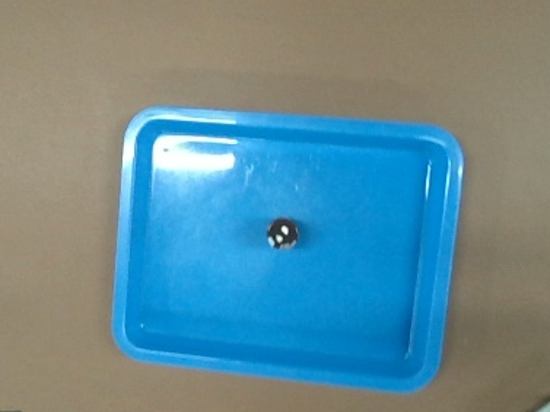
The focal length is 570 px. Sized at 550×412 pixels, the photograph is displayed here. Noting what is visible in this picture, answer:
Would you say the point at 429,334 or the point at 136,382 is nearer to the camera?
the point at 429,334

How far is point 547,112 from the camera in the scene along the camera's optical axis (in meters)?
0.582

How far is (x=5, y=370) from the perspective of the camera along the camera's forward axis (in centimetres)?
60.5

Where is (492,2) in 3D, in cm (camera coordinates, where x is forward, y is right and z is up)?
(58.0, 21.1, 19.9)

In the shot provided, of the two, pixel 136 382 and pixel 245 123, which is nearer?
pixel 245 123

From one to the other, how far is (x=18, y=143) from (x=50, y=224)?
3.76 inches

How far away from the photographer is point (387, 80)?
0.585 metres

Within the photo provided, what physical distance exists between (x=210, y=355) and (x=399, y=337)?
19.6 centimetres

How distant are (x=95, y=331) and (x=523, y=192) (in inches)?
18.42

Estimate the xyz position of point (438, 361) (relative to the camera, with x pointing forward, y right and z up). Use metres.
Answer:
(0.564, 0.160, -0.154)

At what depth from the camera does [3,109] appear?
1.953ft

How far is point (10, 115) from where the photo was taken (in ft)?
1.953

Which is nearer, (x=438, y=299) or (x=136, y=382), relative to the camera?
(x=438, y=299)

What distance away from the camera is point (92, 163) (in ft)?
1.951

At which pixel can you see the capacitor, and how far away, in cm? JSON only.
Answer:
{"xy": [283, 233], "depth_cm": 54.2}

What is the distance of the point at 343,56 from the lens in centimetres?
58.5

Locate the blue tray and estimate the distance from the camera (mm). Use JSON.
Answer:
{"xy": [142, 240], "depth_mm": 590}

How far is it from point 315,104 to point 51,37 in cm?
28.9

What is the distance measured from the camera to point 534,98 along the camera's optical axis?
0.582m
